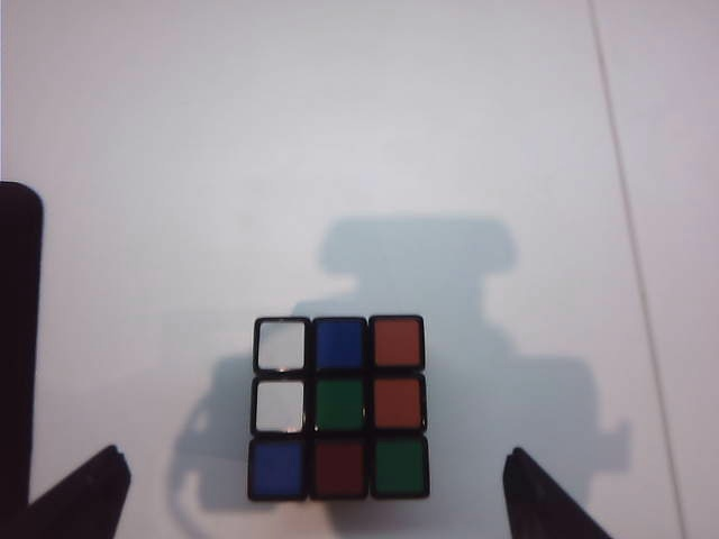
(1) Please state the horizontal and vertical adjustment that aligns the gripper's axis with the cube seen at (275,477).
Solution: 0.020 m to the left; 0.057 m down
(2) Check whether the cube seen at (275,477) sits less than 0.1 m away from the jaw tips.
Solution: yes
